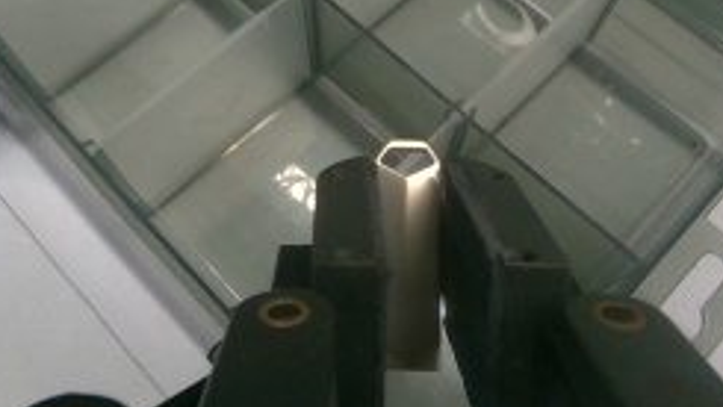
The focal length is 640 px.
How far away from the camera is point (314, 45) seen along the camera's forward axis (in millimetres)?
169

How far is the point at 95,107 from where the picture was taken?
7.14 inches

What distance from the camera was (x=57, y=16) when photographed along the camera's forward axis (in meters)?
0.161

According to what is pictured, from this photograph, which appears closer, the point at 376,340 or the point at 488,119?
the point at 376,340

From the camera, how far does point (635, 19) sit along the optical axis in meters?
0.193

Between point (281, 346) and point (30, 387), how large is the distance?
122mm

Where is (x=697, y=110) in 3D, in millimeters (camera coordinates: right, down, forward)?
(96, -27, 183)

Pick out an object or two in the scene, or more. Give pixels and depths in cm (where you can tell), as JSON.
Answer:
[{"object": "little hex metal sleeve", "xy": [405, 228], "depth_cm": 9.2}, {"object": "open organizer box", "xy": [213, 51]}]

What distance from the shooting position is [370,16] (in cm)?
18.4

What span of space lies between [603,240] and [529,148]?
2.12 inches

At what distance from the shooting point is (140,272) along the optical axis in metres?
0.167

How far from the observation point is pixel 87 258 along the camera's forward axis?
168 mm

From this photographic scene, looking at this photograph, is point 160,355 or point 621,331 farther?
point 160,355

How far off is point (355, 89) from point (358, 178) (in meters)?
0.087

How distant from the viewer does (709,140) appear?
0.180m

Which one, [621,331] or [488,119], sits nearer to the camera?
[621,331]

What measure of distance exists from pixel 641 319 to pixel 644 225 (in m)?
0.111

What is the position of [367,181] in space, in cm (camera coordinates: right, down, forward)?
(0.1, -0.3, 9.1)
